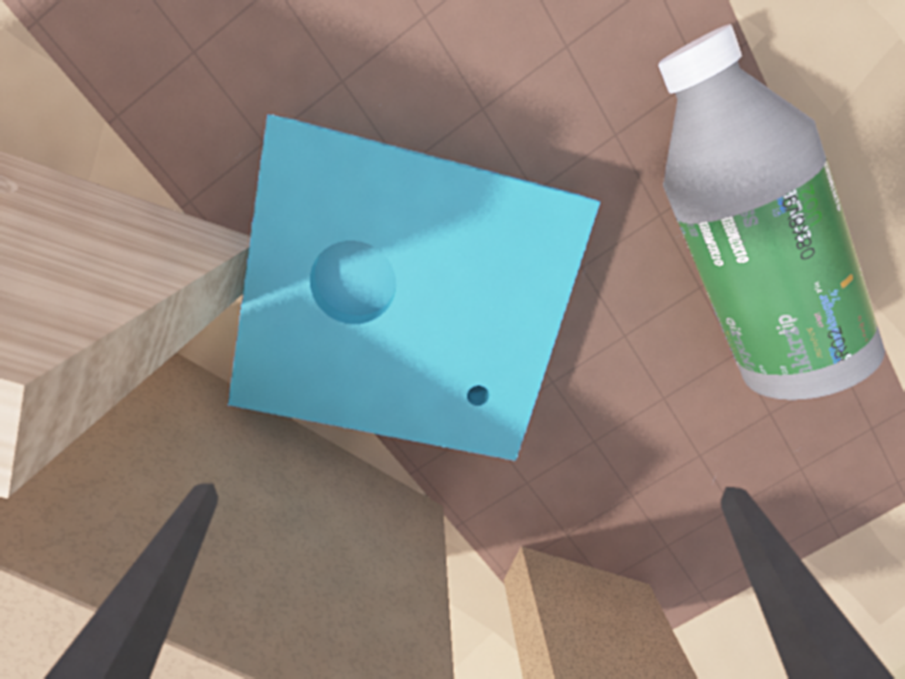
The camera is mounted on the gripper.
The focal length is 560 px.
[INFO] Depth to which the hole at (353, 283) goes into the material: 0.6 inches
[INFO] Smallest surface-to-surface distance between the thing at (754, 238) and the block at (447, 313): 1.3 inches
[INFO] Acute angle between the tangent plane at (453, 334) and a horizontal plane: 0 deg
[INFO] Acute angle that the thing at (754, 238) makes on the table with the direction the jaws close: 61 deg
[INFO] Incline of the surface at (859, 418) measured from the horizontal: 0 deg
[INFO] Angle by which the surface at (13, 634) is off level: 0 deg
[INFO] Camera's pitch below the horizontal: 70 deg
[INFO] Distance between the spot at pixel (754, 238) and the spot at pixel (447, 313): 5.4 inches
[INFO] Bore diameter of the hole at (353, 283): 1.6 inches
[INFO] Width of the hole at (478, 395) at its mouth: 0.5 inches
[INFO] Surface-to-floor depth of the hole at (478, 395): 0.6 inches
